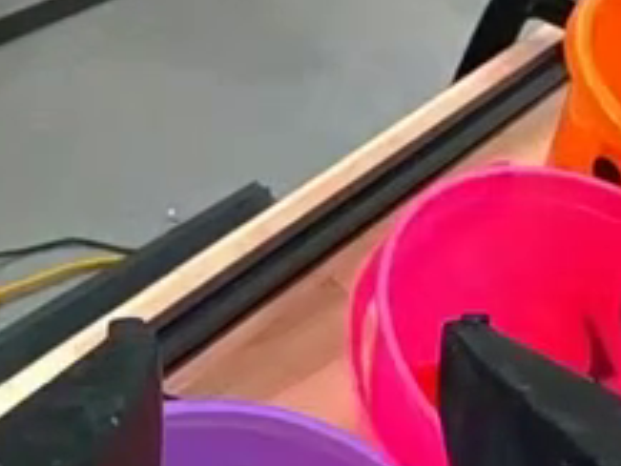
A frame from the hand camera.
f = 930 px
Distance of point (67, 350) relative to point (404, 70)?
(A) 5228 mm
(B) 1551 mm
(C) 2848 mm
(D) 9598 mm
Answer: (B) 1551 mm
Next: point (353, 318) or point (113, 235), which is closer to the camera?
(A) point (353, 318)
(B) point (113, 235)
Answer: (A) point (353, 318)
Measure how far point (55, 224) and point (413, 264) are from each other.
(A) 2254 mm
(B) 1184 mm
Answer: (B) 1184 mm
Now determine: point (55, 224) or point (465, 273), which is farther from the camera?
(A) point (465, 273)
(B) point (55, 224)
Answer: (B) point (55, 224)
